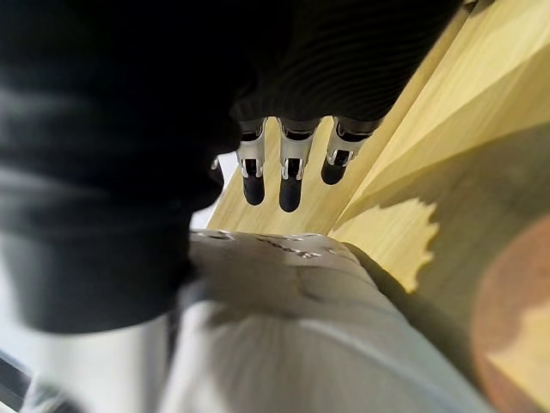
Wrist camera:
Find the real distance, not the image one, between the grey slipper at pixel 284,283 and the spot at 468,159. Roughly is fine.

~6 cm

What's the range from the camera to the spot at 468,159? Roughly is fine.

~7 cm

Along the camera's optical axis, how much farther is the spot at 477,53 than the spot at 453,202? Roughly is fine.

~2 cm

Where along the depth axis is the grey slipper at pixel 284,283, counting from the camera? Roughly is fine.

~7 cm

